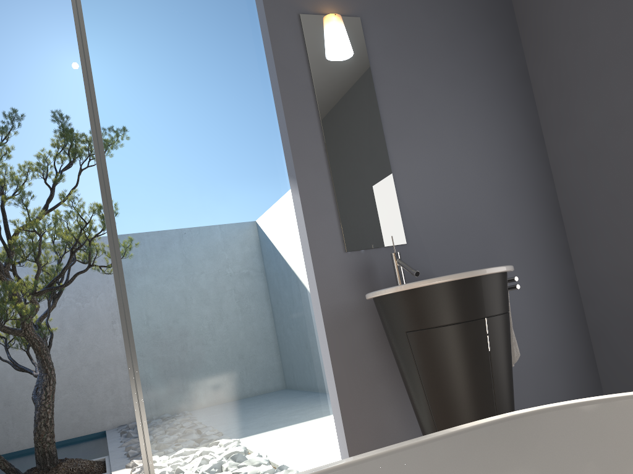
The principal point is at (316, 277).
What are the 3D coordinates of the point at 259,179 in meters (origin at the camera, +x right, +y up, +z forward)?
(-0.28, 0.49, 2.75)

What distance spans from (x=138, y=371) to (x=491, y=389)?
4.88ft

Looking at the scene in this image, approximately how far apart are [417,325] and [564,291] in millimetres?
1487

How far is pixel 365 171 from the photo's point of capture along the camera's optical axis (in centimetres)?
283

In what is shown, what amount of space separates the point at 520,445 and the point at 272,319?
1742 mm

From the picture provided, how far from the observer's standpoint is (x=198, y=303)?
254 centimetres

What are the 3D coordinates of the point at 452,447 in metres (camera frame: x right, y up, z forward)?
(0.24, -0.31, 0.99)

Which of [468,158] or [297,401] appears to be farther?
[468,158]

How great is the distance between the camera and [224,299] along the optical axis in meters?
2.58

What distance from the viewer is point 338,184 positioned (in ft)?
9.07

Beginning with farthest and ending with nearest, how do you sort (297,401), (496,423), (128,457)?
(128,457)
(297,401)
(496,423)

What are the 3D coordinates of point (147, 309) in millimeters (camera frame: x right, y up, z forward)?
(-757, -148, 2449)

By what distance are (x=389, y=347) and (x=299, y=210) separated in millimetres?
818

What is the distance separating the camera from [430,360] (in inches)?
85.9

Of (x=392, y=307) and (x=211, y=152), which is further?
(x=211, y=152)

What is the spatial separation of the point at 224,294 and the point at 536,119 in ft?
7.26

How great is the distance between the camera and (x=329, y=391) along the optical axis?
2682 millimetres

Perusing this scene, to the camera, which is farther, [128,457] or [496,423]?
[128,457]

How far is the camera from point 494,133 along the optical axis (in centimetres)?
321

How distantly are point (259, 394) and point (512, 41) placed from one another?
2.63 m

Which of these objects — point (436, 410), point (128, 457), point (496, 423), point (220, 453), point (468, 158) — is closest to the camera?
point (496, 423)

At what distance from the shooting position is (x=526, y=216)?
3205 millimetres

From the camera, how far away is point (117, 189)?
97.7 inches
